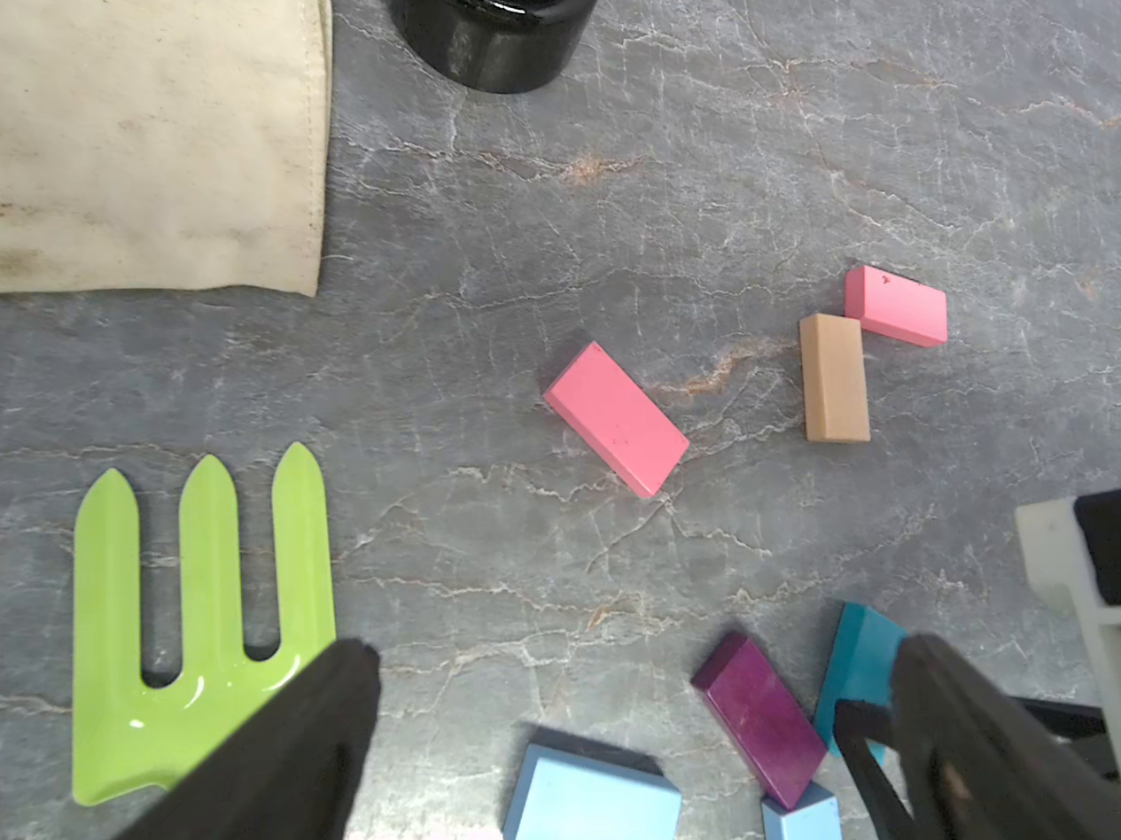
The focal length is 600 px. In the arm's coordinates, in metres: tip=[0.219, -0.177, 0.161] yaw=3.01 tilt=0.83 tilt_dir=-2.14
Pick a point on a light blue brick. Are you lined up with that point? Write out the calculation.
Light blue brick: pixel (802, 836)
Where the gripper would land if it went straight down: (456, 574)
Offset right in the picture: about 0.140 m
Offset up in the picture: about -0.097 m
Picture right, in the arm's axes = (cos(yaw), sin(yaw)) = (cos(3.01), sin(3.01)) = (-0.991, 0.131)
Picture up, in the arm's axes = (-sin(yaw), cos(yaw)) = (-0.131, -0.991)
Move = offset right * picture right + offset up * picture up = 0.140 * (-0.991, 0.131) + (-0.097) * (-0.131, -0.991) = (-0.126, 0.114) m
Target = tip + move = (0.219, -0.177) + (-0.126, 0.114) = (0.093, -0.063) m
Distance to move = sqrt((-0.126)^2 + 0.114^2) = 0.170 m
Lined up (within 0.02 m)? 0.170 >= 0.02, so no
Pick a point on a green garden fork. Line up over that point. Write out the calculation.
Green garden fork: pixel (146, 735)
Where the gripper would land if it went straight down: (456, 574)
Offset right in the picture: about -0.089 m
Offset up in the picture: about -0.039 m
Picture right, in the arm's axes = (cos(yaw), sin(yaw)) = (cos(3.01), sin(3.01)) = (-0.991, 0.131)
Picture up, in the arm's axes = (-sin(yaw), cos(yaw)) = (-0.131, -0.991)
Move = offset right * picture right + offset up * picture up = -0.089 * (-0.991, 0.131) + (-0.039) * (-0.131, -0.991) = (0.093, 0.027) m
Target = tip + move = (0.219, -0.177) + (0.093, 0.027) = (0.312, -0.150) m
Distance to move = sqrt(0.093^2 + 0.027^2) = 0.097 m
Lined up already (within 0.02 m)? 0.097 >= 0.02, so no
